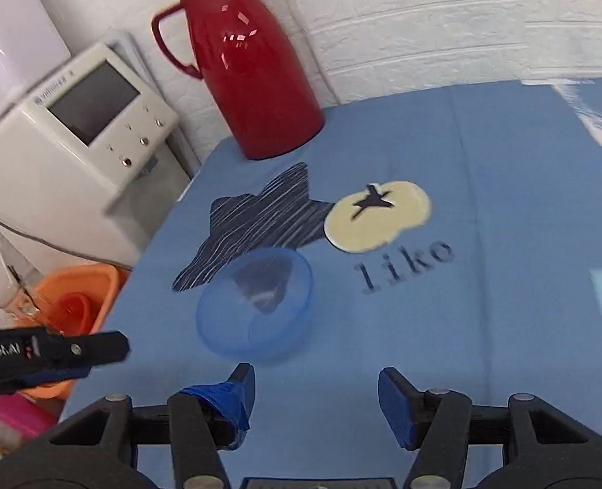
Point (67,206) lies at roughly 56.9 centimeters from the camera.
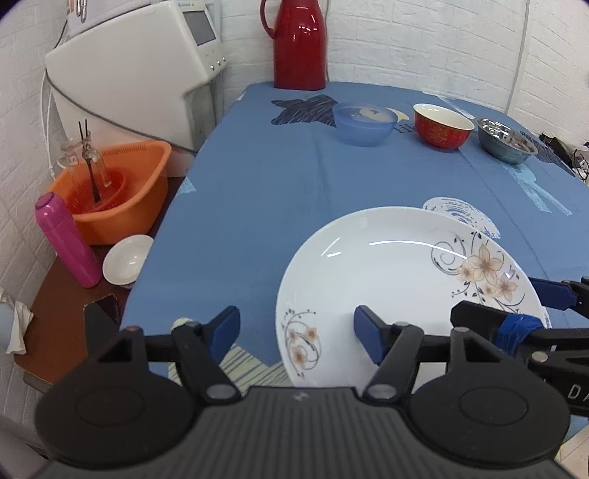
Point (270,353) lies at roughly 17.9 centimeters from the camera.
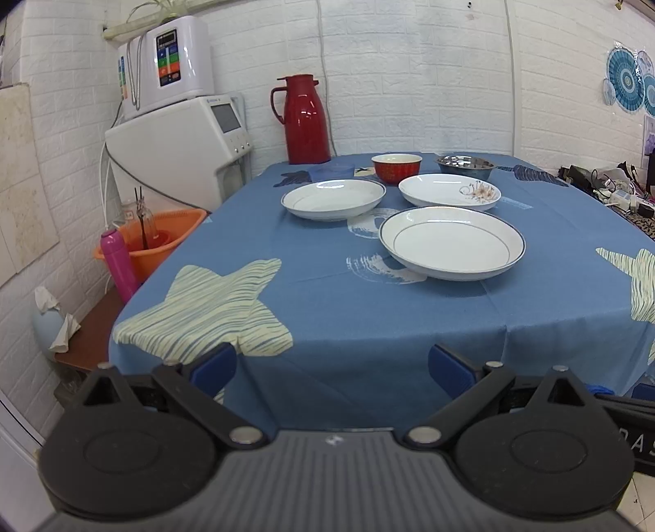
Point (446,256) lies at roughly 34.4 centimeters from the camera.
